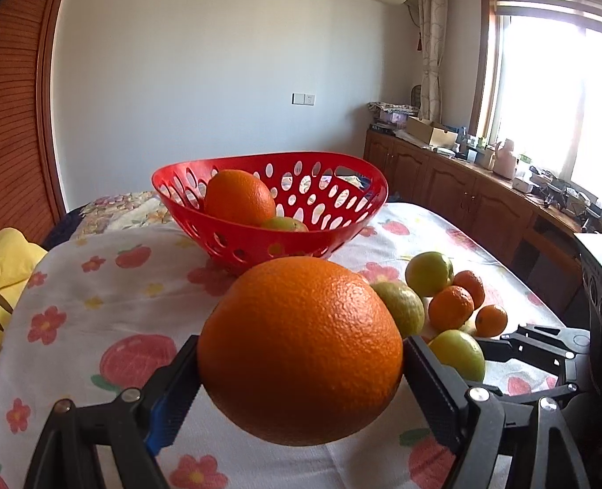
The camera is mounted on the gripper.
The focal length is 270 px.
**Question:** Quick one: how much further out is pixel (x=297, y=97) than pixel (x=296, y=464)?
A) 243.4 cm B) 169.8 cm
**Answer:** B) 169.8 cm

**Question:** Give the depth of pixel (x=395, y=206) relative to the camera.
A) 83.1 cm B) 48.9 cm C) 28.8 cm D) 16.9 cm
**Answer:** B) 48.9 cm

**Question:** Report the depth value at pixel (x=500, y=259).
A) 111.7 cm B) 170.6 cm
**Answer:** A) 111.7 cm

